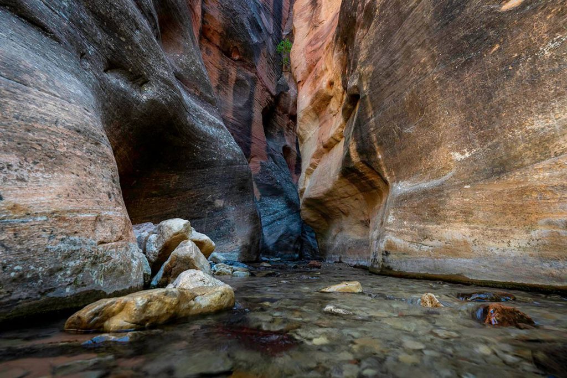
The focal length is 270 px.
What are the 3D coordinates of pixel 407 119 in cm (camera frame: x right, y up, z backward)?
(230, 129, -511)

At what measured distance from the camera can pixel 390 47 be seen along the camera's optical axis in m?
5.57

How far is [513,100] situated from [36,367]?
5.05m

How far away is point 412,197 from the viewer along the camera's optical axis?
4824mm

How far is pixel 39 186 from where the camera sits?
2322mm

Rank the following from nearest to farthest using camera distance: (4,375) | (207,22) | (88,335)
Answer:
(4,375), (88,335), (207,22)

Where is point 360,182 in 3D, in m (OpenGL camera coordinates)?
(1.99, 0.17, -7.11)

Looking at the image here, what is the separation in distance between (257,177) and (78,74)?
10.4 metres

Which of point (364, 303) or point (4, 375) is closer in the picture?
point (4, 375)

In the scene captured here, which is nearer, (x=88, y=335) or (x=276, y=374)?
(x=276, y=374)

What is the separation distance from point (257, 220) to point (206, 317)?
25.4ft

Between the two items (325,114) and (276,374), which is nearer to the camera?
(276,374)

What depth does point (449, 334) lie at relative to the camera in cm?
172

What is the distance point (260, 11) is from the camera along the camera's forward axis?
1805 centimetres

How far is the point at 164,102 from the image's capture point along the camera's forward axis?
6.68 m

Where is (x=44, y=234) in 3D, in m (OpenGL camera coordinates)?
(-1.89, -0.36, -2.17)

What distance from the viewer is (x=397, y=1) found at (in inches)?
217

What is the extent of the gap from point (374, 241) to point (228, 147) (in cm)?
554

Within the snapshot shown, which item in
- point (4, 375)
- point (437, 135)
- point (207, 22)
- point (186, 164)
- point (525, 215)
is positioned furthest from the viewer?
point (207, 22)

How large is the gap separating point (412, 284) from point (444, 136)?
2.40 metres

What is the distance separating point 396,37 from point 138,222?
745 cm

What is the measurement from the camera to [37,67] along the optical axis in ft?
10.3

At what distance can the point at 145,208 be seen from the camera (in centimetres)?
737
